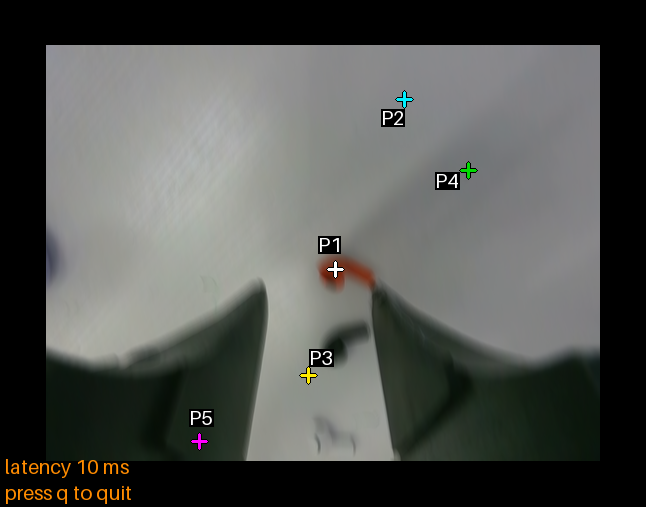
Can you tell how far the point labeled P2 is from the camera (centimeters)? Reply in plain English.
16.8 centimeters from the camera.
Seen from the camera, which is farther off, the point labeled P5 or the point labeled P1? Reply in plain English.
It would be the point labeled P1.
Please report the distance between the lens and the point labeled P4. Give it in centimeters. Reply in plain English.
About 17.6 centimeters from the camera.
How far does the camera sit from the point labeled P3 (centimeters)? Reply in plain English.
Depth: 21.8 centimeters.
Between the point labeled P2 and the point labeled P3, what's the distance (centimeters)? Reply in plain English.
Just about 17.1 centimeters.
